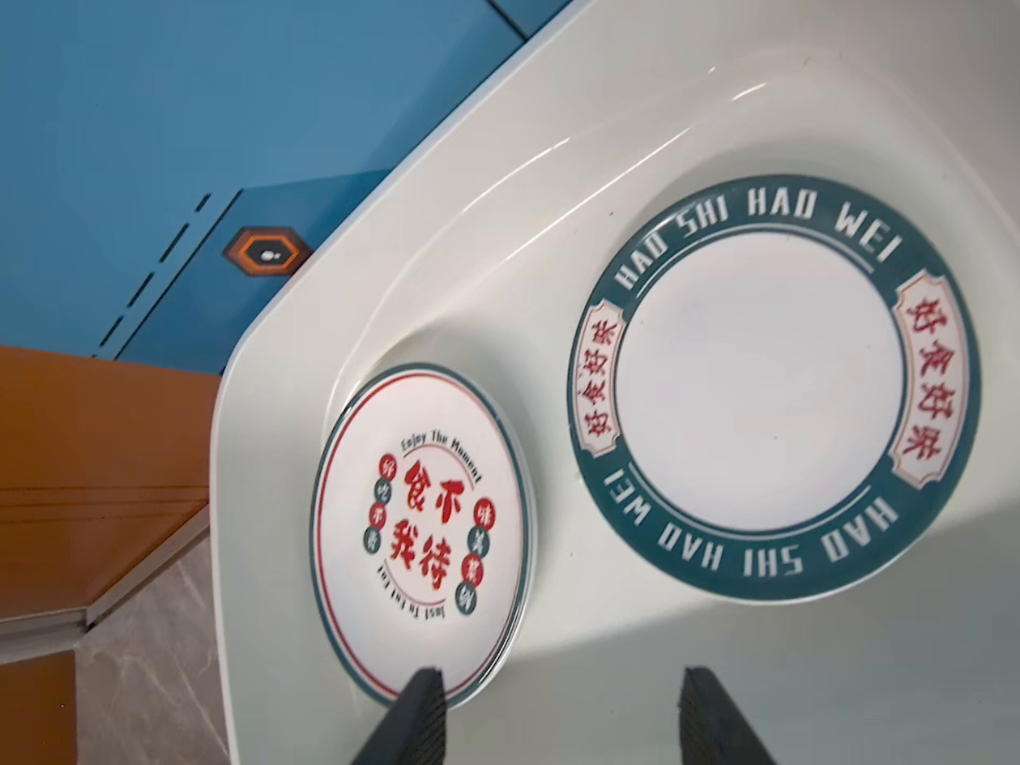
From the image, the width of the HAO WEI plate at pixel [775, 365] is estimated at 17.7cm.
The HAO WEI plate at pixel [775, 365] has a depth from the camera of 25.0cm.
